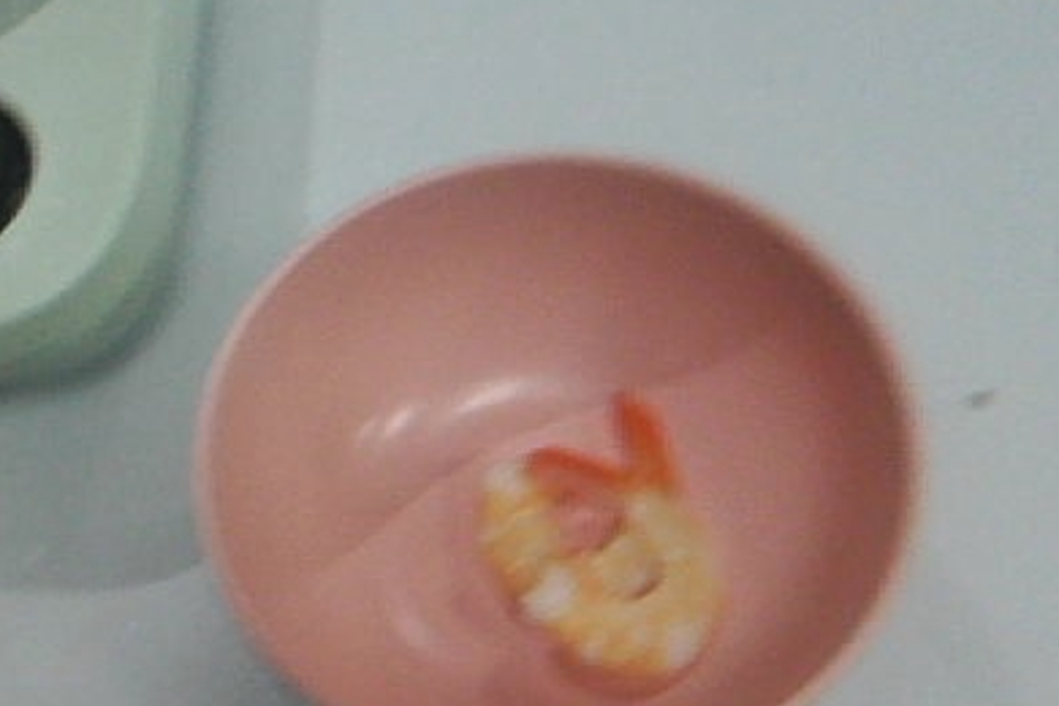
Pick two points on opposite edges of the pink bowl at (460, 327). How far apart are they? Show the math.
Real size ≈ 13.4 cm
Edges: (196, 469), (916, 469)
Size in pixels = 916 − 196 = 720 px
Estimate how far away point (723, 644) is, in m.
0.277
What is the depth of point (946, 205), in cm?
31.9
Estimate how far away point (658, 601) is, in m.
0.279
